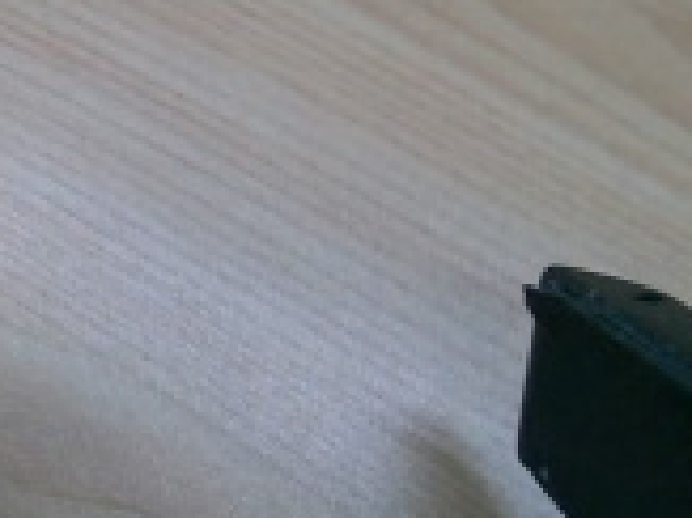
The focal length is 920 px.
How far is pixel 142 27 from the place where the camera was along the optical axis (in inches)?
5.57

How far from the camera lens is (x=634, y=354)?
86mm

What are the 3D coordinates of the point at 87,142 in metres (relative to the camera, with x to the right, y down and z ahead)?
(-0.037, -0.017, 0.130)

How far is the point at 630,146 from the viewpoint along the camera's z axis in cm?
14.7

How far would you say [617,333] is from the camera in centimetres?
8.8

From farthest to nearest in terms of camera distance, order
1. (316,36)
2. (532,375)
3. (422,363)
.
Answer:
1. (316,36)
2. (422,363)
3. (532,375)

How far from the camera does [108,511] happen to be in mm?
107

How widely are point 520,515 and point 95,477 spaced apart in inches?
2.02

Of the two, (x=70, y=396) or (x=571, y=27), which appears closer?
(x=70, y=396)

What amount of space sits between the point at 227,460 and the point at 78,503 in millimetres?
19

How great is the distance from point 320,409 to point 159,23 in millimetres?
66

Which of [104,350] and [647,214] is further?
[647,214]

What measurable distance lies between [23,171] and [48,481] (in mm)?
45

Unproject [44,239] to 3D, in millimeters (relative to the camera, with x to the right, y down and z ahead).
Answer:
(-41, -3, 122)

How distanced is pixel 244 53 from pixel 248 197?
2.6 cm

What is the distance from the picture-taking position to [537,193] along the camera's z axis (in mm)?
141

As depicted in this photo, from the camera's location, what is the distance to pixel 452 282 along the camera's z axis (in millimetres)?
131

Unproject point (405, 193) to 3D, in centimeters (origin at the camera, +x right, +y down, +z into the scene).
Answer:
(0.8, -0.9, 13.6)

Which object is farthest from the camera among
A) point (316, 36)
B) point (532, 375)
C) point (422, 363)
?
point (316, 36)

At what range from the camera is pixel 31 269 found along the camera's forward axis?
0.391 feet

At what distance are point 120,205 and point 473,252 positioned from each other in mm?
49

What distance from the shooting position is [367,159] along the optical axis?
0.452ft

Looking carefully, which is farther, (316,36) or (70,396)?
(316,36)
